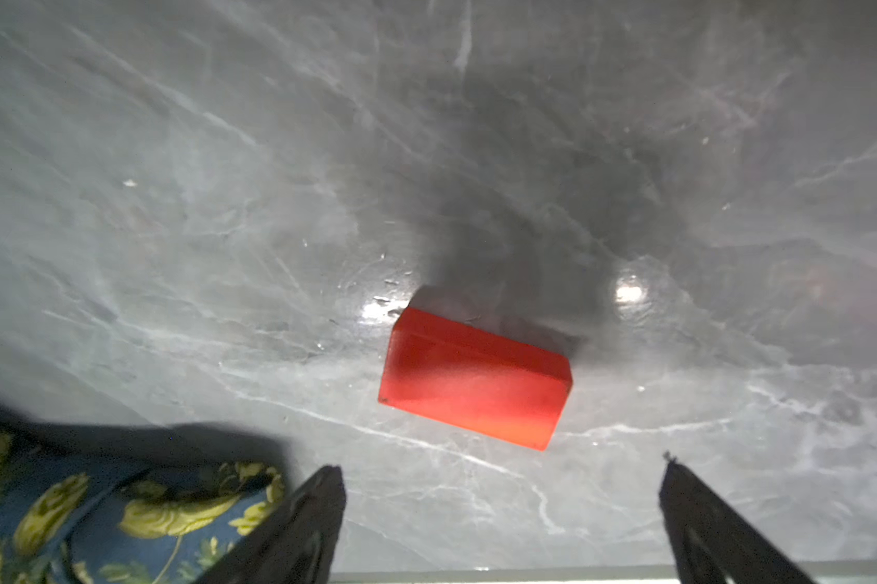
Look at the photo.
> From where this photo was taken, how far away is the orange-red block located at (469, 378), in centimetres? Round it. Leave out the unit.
11
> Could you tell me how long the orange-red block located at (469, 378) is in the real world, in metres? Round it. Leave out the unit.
0.06
